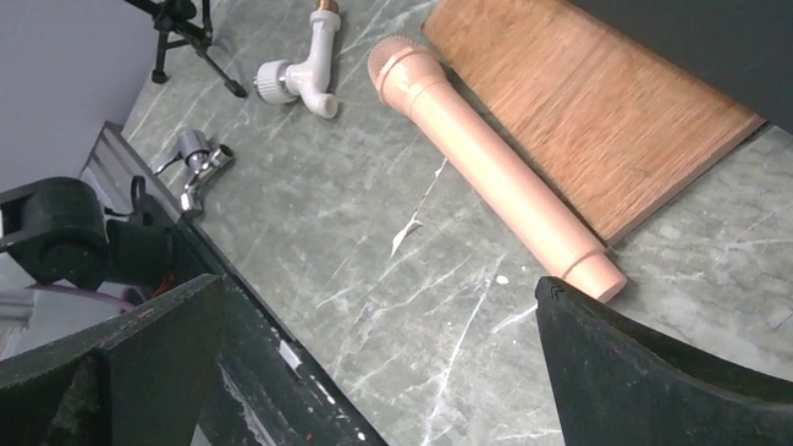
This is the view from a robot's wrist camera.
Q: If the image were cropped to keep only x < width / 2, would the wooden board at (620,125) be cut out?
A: yes
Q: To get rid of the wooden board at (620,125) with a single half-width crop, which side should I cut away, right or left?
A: right
